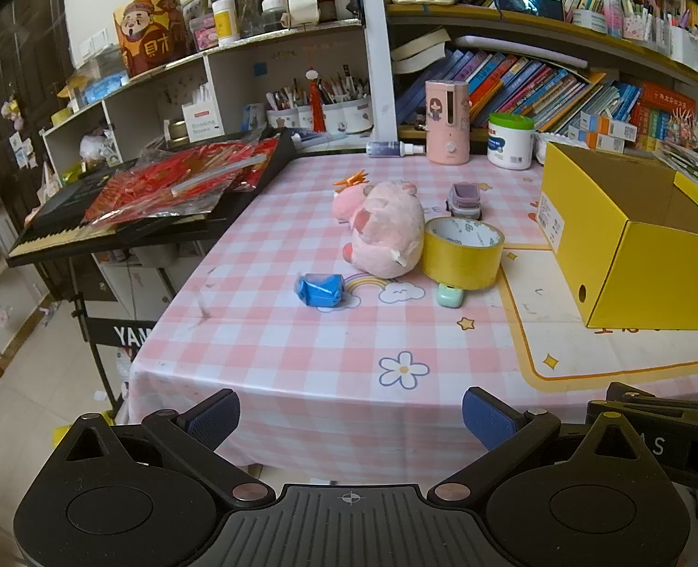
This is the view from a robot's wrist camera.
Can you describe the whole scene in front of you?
I'm facing a table with a pink and white checked cover, holding a plush toy, a roll of tape, a yellow box and some small items. Behind it are shelves with books, pens and containers. A musical keyboard with red items in plastic on top stands to the left.

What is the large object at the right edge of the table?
A yellow open-topped box

Which sits in front relative to the camera, the keyboard at (64, 204) or the pink checked table at (304, 339)?
the pink checked table

Compare the purple toy car at (465, 201) with the yellow tape roll at (462, 252): which one is closer to the camera?
the yellow tape roll

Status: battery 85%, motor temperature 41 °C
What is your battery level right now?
85%

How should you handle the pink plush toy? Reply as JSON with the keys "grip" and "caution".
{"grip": "close gently around the middle of its soft body", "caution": "avoid squeezing hard or knocking the items beside it"}

